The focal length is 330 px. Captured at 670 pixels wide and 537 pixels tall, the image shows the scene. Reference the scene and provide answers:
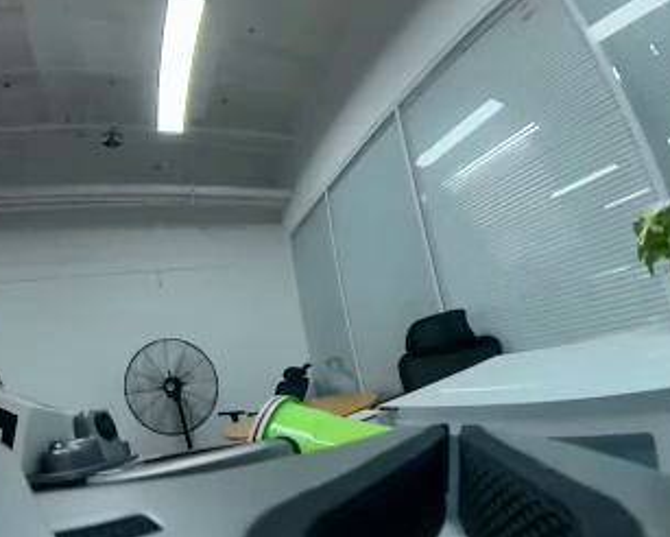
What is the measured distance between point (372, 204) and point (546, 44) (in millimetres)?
1340

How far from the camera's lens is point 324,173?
8.665ft

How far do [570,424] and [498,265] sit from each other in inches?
44.26

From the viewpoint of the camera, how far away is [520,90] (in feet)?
3.393

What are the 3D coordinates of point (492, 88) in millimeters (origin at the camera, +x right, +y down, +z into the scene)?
(609, -773, 1161)

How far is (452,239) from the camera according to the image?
1.425 metres

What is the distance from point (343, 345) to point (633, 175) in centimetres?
225.7

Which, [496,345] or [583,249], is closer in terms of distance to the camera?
[583,249]

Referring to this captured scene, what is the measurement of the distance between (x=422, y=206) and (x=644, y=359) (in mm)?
1492

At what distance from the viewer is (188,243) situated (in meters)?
3.410

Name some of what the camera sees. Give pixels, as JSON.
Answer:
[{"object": "cup", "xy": [313, 424]}]

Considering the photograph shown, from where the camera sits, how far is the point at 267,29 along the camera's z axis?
237.4 cm

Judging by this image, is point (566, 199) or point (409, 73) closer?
point (566, 199)

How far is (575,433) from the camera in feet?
0.606

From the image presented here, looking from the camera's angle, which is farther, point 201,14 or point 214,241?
point 214,241

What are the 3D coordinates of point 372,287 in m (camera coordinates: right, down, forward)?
(0.230, 0.119, 2.120)

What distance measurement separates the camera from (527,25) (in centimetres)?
96.7

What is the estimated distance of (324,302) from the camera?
9.396 feet
